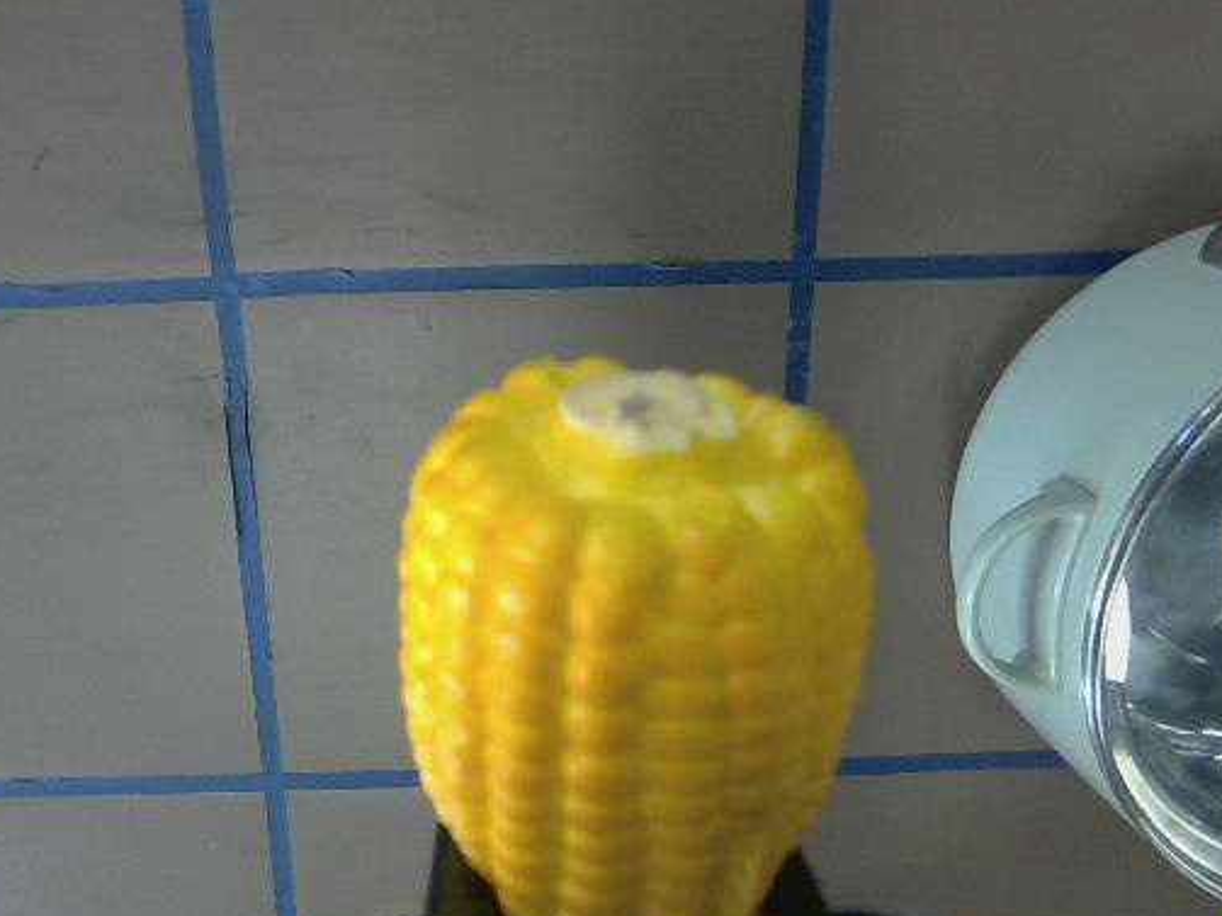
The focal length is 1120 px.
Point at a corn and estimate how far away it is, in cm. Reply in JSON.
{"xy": [637, 569], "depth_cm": 10.2}
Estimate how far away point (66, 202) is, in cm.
45.4
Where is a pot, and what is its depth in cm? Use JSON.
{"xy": [1123, 477], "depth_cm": 36.8}
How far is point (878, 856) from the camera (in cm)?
55.6
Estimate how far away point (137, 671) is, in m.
0.518
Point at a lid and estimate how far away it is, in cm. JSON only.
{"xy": [1160, 613], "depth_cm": 45.6}
